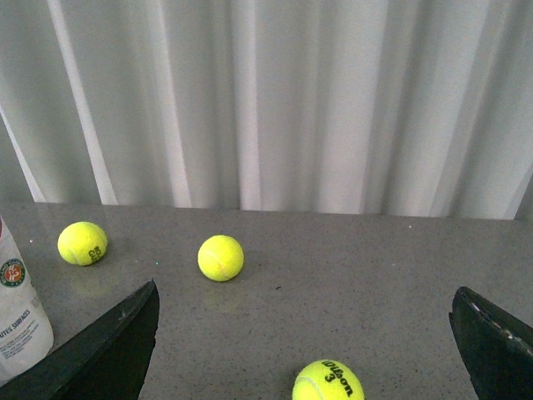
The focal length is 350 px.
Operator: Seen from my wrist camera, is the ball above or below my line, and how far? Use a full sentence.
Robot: On the wrist cam picture, the ball is away from where the fingers aim, vertically, by 0.217 m down.
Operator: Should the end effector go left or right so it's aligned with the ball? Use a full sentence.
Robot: In this image, the ball sits on the gripper's right.
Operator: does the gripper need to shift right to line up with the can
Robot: no
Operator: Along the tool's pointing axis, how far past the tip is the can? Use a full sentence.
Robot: The approach-axis offset between the TCP and the can is 0.179 m.
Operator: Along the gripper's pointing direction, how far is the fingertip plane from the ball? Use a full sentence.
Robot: Depth-wise, along the approach, the ball lies in front of the fingers by 0.112 m.
